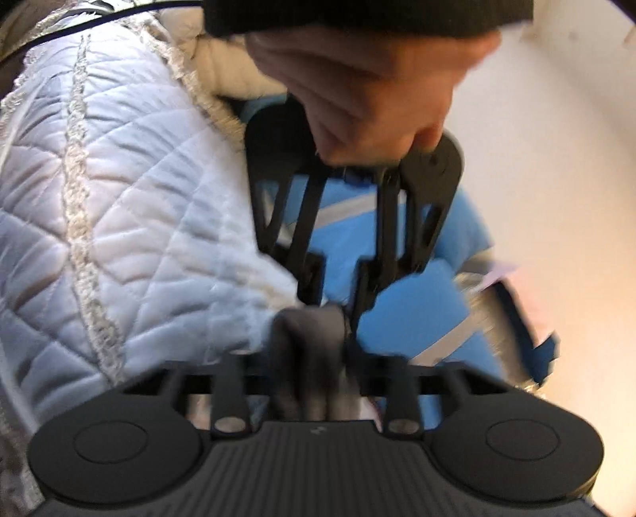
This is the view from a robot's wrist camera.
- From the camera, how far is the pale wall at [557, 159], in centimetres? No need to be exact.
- 88 centimeters.
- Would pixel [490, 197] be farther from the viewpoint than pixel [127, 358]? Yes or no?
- Yes.
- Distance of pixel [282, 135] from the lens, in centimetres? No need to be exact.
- 15 centimeters.
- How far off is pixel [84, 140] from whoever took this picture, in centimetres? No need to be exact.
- 13 centimeters.
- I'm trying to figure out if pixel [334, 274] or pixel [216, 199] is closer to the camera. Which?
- Pixel [216, 199].
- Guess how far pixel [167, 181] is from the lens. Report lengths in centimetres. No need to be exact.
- 21 centimeters.
